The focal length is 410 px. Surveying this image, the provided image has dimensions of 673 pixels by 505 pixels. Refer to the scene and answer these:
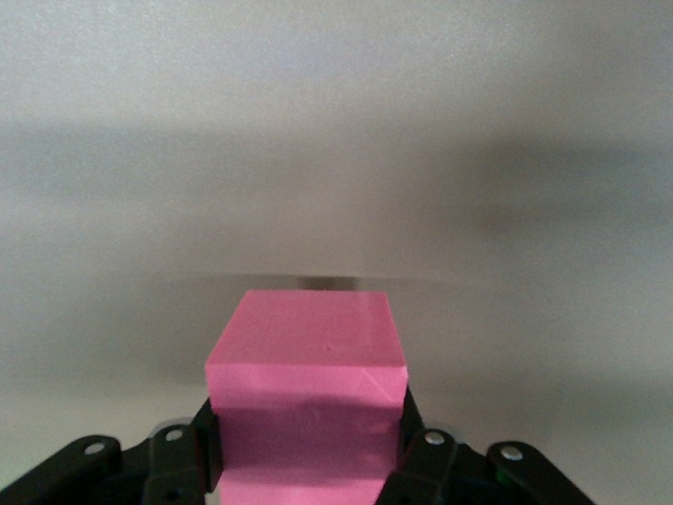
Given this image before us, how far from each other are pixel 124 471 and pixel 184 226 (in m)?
0.115

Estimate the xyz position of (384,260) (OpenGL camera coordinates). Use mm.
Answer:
(22, -2, -199)

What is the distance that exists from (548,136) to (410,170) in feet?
0.201

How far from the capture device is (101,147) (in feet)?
0.592

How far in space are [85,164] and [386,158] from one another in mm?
136

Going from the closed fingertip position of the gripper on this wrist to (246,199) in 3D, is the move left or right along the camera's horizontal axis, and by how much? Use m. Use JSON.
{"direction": "left", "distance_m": 0.033}

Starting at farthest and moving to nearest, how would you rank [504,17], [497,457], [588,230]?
[588,230] → [504,17] → [497,457]

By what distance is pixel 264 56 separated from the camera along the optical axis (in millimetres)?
166

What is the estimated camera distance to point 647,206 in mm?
188

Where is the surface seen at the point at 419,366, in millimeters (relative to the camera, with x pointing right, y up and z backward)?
(43, -59, -221)

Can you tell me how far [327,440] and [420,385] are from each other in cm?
11.0

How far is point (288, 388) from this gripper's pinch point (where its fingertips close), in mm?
49

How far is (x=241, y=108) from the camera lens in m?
0.174

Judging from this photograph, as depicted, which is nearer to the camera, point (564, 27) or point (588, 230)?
point (564, 27)

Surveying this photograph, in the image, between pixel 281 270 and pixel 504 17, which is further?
pixel 281 270

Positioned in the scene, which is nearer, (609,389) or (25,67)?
(25,67)

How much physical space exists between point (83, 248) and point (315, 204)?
0.383 feet

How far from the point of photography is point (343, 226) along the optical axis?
0.193 metres

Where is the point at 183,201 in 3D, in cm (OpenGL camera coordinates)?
(-7.3, 2.6, -18.9)

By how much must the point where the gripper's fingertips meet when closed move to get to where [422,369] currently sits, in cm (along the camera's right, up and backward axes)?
(5.5, 0.1, -5.8)

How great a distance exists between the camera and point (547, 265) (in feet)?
0.653

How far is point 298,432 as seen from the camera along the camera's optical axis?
126 mm

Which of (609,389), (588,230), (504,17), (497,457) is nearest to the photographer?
(497,457)

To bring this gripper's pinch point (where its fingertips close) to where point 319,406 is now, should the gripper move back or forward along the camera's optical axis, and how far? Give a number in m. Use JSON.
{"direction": "back", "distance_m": 0.041}

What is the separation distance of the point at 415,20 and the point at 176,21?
3.78 inches

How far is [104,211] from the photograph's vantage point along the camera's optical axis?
0.191 meters

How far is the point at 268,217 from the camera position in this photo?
0.192 metres
